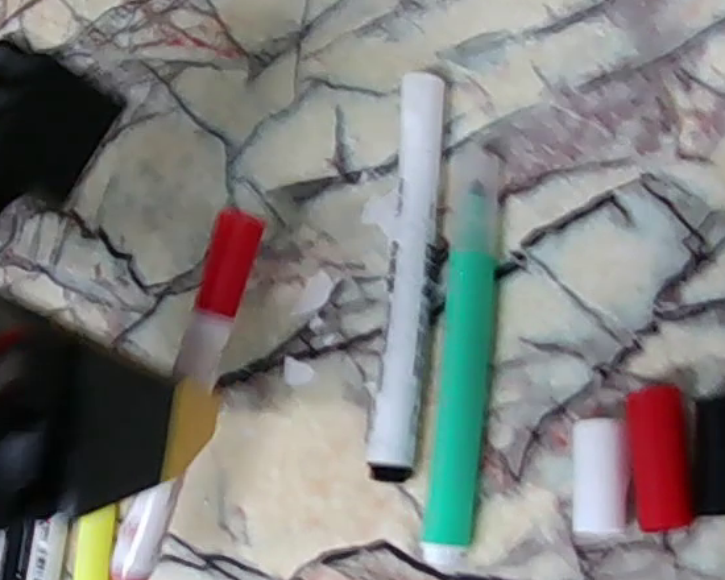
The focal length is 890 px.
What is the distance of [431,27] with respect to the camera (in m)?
0.336

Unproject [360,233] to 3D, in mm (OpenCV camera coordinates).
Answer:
(-1, -21, 332)

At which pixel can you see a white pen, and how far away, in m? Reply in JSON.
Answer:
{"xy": [411, 273], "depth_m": 0.295}

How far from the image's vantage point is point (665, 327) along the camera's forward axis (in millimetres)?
246

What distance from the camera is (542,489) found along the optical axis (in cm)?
25.7

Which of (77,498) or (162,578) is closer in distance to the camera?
(77,498)

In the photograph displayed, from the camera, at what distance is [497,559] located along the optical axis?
0.259 metres

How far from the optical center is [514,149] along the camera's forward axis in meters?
0.297

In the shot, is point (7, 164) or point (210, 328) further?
point (210, 328)

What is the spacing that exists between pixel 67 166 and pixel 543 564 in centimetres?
18.5

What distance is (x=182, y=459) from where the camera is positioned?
0.282 meters

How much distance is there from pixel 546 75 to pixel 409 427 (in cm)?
12.8

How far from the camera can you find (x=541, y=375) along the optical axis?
0.882 feet

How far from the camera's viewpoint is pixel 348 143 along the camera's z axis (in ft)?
1.144

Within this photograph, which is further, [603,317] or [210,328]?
[210,328]

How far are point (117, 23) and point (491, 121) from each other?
29.1 cm

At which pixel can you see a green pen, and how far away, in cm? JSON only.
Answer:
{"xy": [465, 392], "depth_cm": 27.1}

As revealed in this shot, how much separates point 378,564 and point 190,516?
0.099m

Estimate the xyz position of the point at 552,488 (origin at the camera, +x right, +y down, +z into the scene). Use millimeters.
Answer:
(58, 58, 255)
